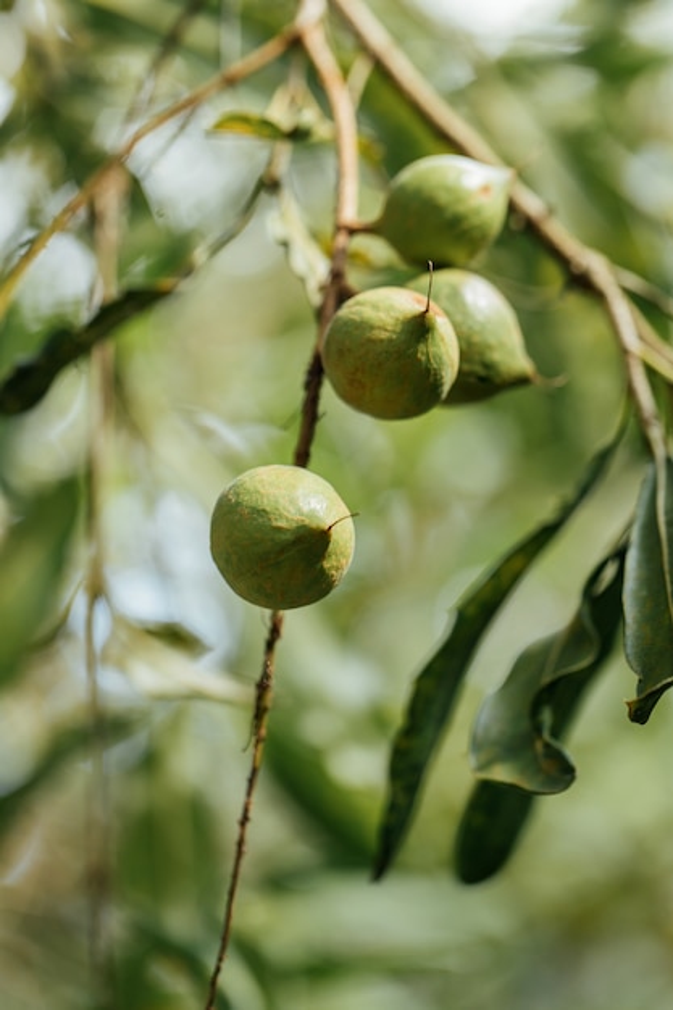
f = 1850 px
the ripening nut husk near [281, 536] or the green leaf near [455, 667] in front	ripening nut husk
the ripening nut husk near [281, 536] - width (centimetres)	2.8
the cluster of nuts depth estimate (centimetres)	36.9
